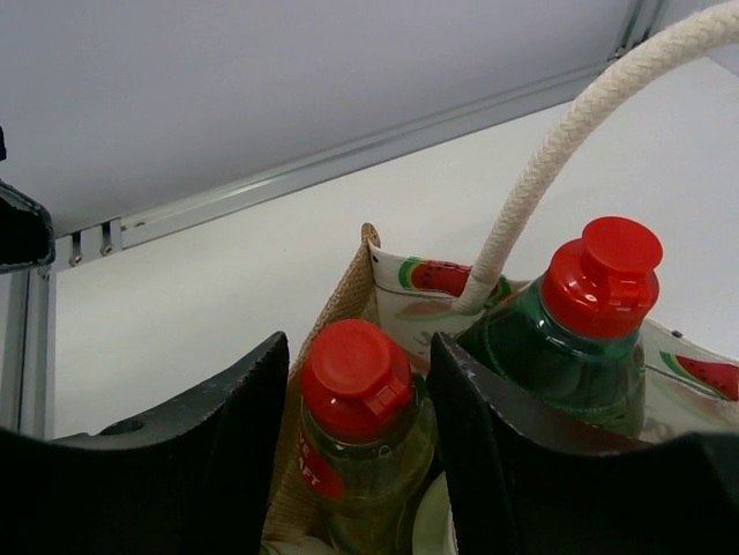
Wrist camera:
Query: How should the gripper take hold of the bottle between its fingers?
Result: Close the fingers gently around it just below the lid, then lift it straight up so it clears the sides of the bag.
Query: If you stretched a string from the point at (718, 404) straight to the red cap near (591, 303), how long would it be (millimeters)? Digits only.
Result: 90
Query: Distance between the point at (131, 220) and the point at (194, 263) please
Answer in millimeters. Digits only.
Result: 111
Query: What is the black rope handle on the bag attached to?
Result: The rope handle is cream-white rather than black, and it's attached to the watermelon-patterned side of the bag.
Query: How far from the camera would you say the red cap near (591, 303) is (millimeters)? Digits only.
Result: 123
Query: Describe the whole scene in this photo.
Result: A dark two-fingered gripper reaches down into a bag decorated with watermelon pictures. Inside the bag are bottles with red caps, and a thick cream rope handle arches up at the right. The bag is in front of a plain white surface, with metal framing behind it.
